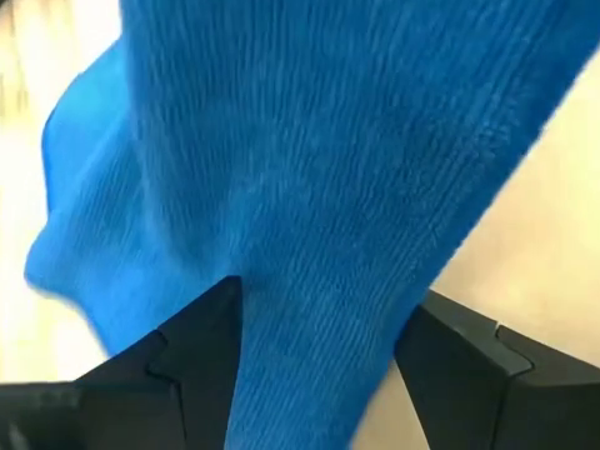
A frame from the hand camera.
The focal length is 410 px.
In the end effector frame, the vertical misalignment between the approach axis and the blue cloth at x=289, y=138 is 42 millimetres up.
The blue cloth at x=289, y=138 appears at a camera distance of 89 millimetres.
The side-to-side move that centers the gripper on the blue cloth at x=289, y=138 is 10 millimetres to the left.
